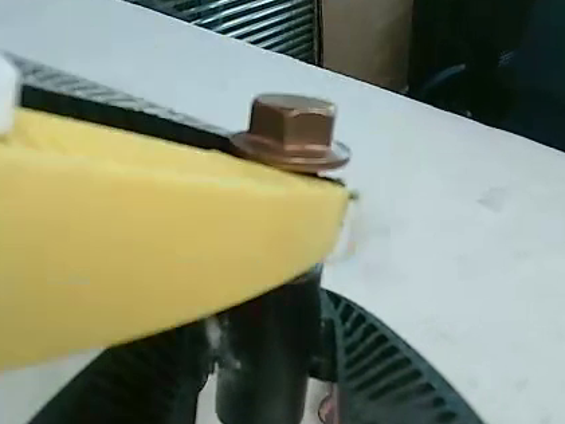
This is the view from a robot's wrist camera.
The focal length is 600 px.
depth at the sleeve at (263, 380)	12 centimeters
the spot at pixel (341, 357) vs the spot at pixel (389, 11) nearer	the spot at pixel (341, 357)
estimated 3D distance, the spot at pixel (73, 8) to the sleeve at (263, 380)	56 centimeters
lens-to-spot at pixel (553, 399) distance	24 centimeters
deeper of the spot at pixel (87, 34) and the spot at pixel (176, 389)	the spot at pixel (87, 34)
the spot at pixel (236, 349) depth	12 centimeters
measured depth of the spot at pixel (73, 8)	59 centimeters
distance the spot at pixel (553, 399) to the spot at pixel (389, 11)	111 centimeters
